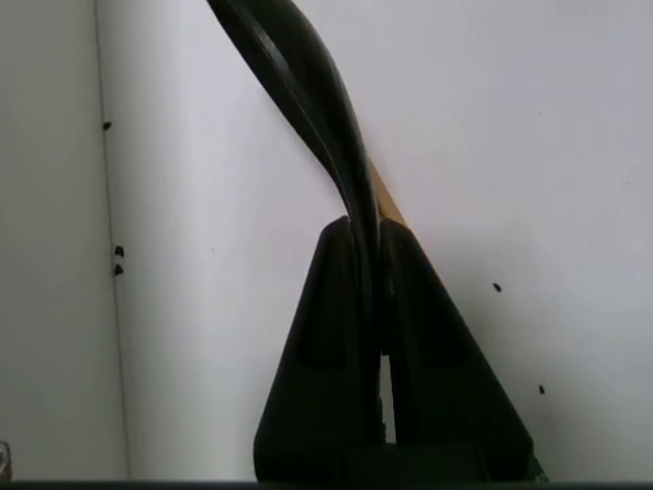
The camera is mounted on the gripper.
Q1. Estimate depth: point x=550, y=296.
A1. 15.5 cm

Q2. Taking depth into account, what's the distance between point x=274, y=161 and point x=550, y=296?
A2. 11.1 cm

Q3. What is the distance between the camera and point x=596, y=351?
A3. 15.3 cm

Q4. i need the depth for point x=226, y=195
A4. 16.7 cm

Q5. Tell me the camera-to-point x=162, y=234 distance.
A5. 16.8 cm

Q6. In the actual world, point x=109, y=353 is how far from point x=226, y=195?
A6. 7.0 cm

